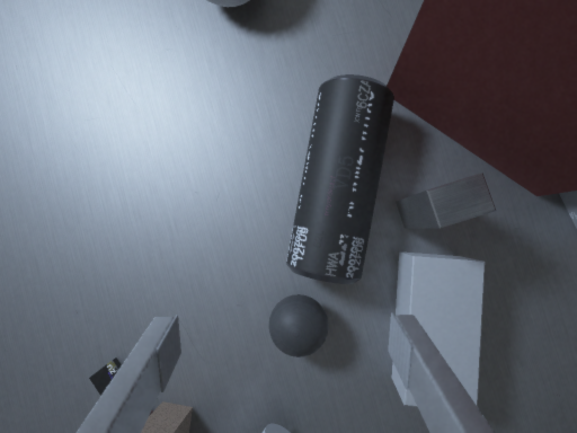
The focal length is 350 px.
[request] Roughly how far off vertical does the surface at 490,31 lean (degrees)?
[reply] 0
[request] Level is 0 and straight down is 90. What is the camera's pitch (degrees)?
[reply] 84
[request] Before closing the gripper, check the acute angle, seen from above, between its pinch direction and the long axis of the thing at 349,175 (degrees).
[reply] 79
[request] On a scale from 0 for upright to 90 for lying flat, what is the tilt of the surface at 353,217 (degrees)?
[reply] 63
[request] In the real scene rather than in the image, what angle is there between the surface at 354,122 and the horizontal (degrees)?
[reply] 4
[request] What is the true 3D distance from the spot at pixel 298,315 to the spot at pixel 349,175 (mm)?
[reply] 98
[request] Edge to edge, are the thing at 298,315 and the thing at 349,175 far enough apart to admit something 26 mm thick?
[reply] No
